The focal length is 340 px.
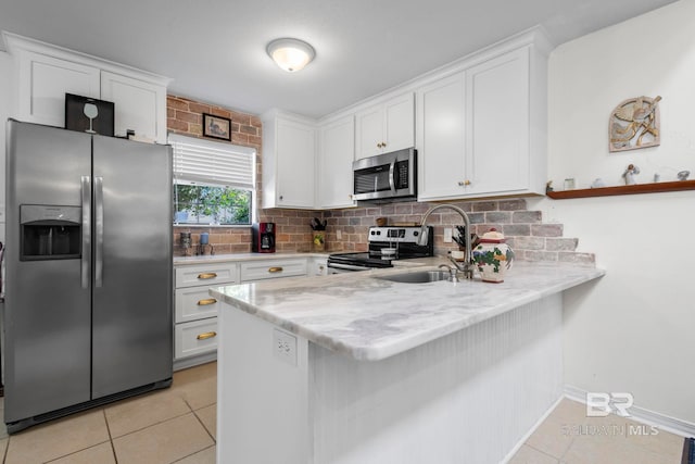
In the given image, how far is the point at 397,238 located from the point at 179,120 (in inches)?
94.9

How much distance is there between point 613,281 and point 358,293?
1.85m

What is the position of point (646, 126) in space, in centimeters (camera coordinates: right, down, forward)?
(176, -62, 199)

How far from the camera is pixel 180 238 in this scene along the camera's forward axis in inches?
127

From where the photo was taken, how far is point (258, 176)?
387 centimetres

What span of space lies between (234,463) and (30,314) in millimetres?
1586

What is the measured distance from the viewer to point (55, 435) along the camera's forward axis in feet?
6.17

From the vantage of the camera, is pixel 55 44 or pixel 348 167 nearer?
pixel 55 44

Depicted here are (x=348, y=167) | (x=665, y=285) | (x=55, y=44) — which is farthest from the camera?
(x=348, y=167)

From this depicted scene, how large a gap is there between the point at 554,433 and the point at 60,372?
2872 mm

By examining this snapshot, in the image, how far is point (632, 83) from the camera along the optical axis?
6.74 feet

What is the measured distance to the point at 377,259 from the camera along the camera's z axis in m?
2.88

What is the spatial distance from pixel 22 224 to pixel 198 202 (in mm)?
1600

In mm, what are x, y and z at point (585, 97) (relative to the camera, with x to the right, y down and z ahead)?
(1586, -896, 2242)

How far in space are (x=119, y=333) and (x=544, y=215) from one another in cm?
302

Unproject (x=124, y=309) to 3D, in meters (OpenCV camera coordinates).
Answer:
(-1.47, 0.51, 2.22)

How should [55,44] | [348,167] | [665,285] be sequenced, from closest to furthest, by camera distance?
[665,285] → [55,44] → [348,167]

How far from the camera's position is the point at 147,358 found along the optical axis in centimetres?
232

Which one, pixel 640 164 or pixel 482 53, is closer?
pixel 640 164

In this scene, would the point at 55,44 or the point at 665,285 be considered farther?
the point at 55,44

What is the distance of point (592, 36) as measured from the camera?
2207 millimetres

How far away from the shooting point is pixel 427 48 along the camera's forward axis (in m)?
2.39

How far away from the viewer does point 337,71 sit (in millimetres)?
2717
